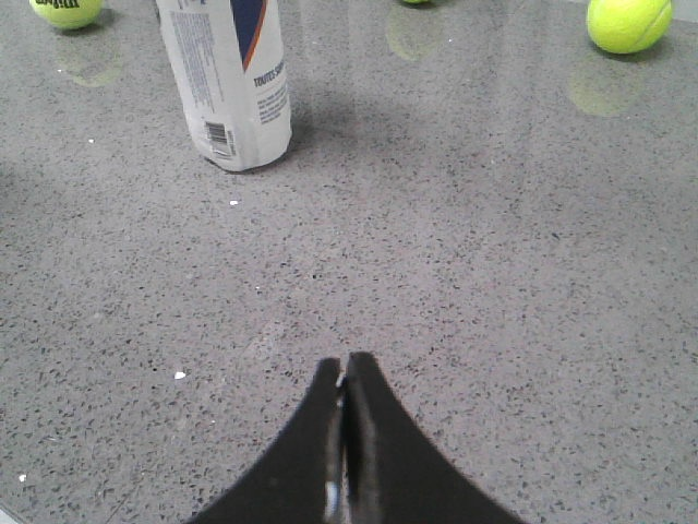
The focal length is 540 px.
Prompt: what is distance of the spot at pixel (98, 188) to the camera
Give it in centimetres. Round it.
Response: 38 centimetres

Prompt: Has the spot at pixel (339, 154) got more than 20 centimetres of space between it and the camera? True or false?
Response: True

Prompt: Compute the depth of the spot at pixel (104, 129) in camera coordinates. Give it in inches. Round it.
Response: 17 inches

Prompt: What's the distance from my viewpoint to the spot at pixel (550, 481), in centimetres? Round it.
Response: 23 centimetres

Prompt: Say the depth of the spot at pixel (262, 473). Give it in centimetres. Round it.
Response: 7 centimetres

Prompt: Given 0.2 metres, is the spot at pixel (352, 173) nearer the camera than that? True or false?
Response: False

